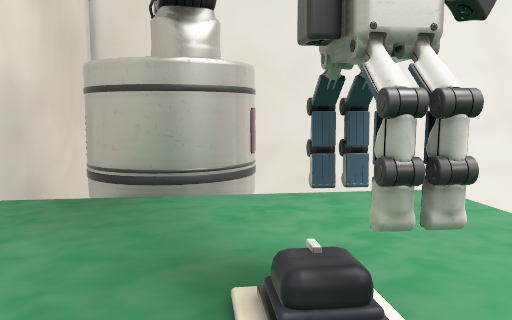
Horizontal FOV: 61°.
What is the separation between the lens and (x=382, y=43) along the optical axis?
0.802 ft

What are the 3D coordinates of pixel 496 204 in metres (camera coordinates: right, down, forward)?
(1.078, 0.199, 1.956)

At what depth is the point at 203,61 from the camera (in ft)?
2.459

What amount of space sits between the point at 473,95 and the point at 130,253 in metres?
0.331

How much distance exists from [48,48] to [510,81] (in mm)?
1822

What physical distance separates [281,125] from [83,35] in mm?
821

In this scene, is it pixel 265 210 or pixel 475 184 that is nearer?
pixel 265 210

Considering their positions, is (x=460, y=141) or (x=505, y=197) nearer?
(x=460, y=141)

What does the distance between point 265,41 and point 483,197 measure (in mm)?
1184

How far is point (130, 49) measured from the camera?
5.555 feet

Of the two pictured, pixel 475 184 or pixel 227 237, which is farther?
pixel 475 184

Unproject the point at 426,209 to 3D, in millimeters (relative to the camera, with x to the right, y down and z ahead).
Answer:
(88, 26, 226)

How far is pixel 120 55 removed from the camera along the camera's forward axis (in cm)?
169.1

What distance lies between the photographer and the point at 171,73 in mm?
733

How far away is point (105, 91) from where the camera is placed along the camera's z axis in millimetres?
756

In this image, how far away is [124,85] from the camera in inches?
29.05

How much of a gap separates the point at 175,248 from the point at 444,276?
0.248m

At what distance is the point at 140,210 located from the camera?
60.7 centimetres

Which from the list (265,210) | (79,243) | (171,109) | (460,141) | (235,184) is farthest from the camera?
(235,184)

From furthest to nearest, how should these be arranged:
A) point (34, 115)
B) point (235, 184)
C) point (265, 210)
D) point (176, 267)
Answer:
point (34, 115)
point (235, 184)
point (265, 210)
point (176, 267)

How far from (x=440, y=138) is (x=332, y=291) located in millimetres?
101

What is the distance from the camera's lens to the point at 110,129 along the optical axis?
0.761m

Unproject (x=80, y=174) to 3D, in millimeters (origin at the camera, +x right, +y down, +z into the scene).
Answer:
(-607, 50, 1510)
